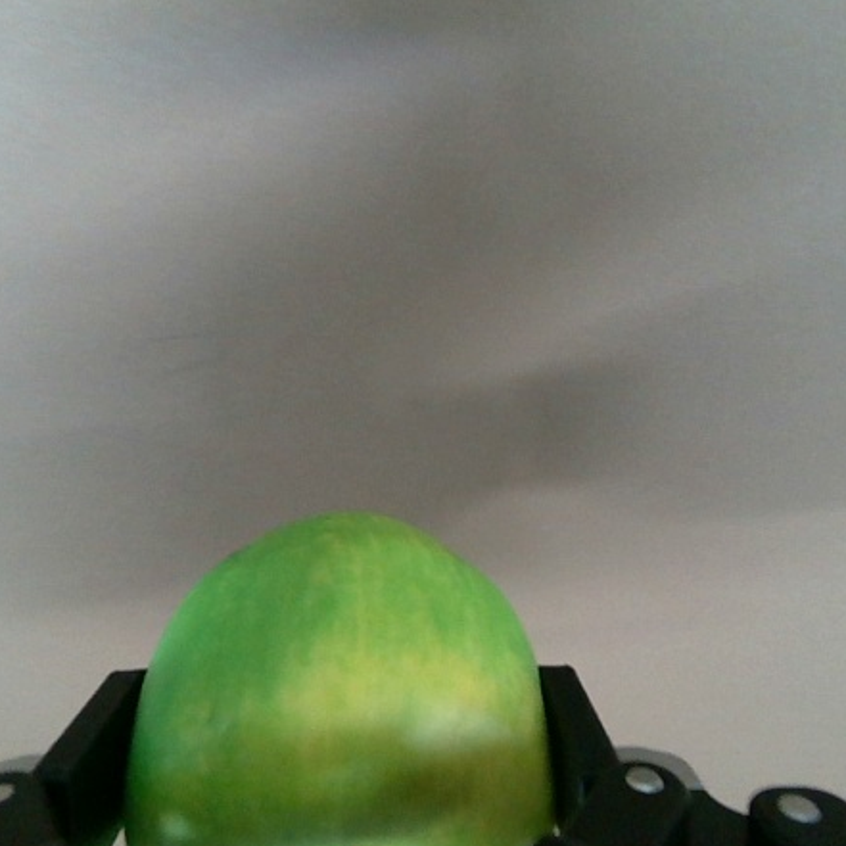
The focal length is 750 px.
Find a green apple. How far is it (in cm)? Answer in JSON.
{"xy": [342, 716], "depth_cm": 10.7}
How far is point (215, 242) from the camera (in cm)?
20.8
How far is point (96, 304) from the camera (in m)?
0.225
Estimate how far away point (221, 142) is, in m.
0.192
